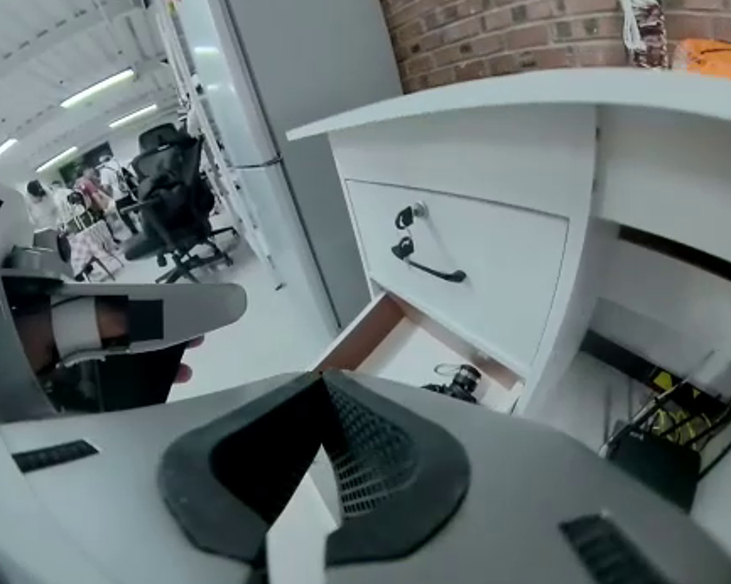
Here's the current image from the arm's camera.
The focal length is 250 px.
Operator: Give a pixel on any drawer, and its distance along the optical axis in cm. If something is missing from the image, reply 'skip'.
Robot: 399,338, 54.5 cm
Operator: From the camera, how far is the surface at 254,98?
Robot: 45.3 cm
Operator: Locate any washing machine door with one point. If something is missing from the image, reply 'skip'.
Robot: skip
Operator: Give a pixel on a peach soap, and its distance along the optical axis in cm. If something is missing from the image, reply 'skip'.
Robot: skip
